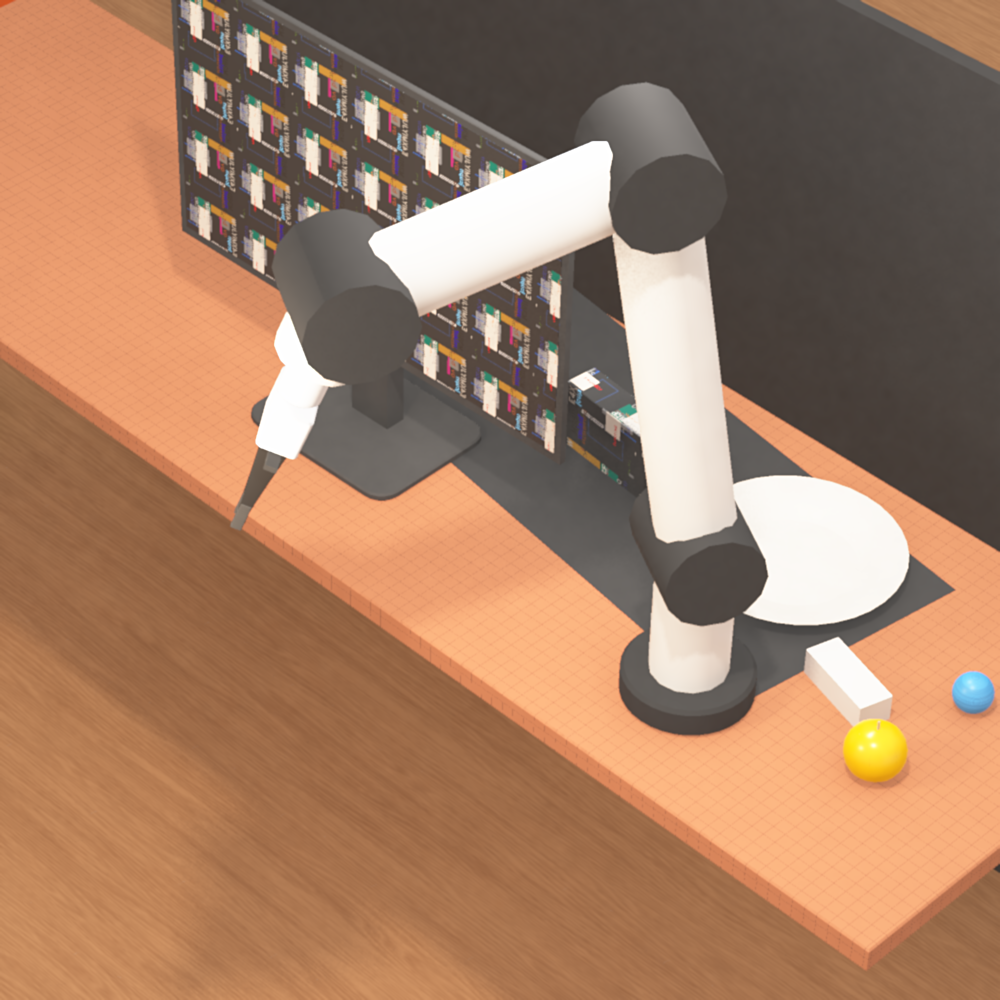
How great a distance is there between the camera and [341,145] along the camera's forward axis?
3.52 m

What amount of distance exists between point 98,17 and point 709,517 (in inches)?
58.72

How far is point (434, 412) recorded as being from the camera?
12.286 feet

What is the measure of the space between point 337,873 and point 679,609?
3.612 feet

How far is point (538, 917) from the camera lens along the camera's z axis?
13.741ft

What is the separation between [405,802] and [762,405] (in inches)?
27.18

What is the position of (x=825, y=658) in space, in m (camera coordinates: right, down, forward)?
(0.329, 0.160, 3.423)

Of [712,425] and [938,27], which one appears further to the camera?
[938,27]

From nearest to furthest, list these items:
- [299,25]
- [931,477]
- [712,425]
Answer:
1. [712,425]
2. [299,25]
3. [931,477]

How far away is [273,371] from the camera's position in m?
3.81

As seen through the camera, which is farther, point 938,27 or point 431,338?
point 938,27

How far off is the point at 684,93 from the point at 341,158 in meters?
0.64

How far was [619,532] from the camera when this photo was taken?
3.61 meters

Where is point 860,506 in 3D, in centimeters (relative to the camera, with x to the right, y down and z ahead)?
(38.6, 0.7, 362.5)

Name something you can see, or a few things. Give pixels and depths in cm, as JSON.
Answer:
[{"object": "ball", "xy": [973, 692], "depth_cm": 338.2}, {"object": "plate", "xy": [820, 549], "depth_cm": 359.2}]

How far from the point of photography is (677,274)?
3023mm

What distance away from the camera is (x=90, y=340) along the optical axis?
3.85 metres

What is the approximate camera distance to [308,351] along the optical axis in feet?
9.48
